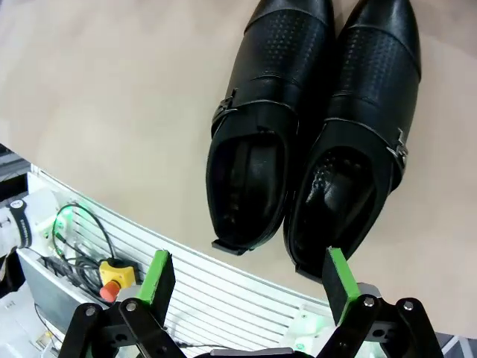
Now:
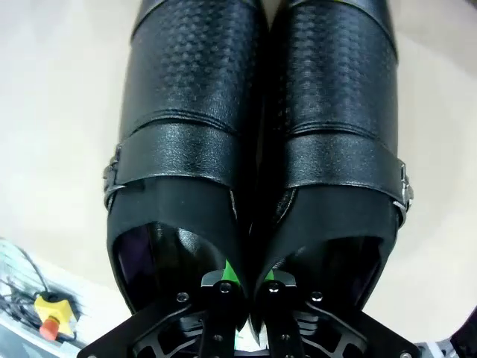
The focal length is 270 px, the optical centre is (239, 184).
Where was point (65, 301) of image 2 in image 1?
[131, 268]
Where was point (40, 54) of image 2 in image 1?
[149, 43]
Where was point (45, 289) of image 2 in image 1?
[111, 256]
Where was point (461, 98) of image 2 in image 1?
out of view
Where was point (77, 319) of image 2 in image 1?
[137, 288]
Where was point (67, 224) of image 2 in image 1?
[158, 185]
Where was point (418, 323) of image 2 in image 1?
[453, 314]
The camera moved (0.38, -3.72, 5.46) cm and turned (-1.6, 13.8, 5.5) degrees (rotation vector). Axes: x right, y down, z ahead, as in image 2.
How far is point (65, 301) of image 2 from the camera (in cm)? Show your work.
Match in image 1: (131, 268)
Lens distortion: too large to triangulate
Depth by eye ≈ 43.5 cm
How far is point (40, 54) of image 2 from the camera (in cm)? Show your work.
Match in image 1: (149, 43)
Lens distortion: too large to triangulate
Depth by eye ≈ 18.5 cm
